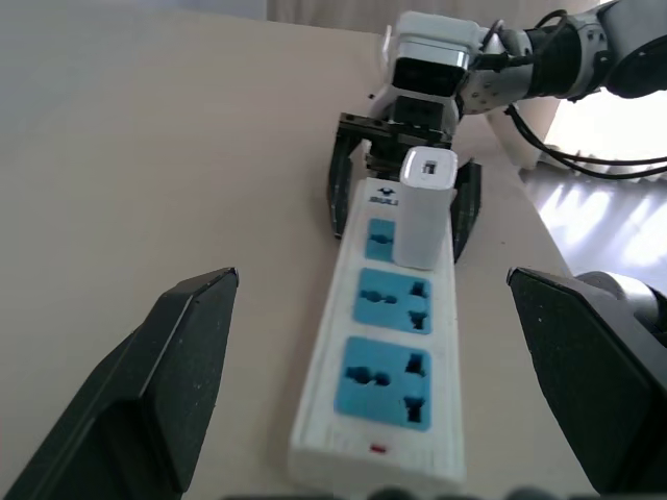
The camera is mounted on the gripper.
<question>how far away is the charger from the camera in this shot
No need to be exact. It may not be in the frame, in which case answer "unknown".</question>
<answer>About 17 cm.</answer>
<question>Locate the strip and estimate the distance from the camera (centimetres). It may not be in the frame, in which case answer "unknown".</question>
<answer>(391, 386), 15 cm</answer>
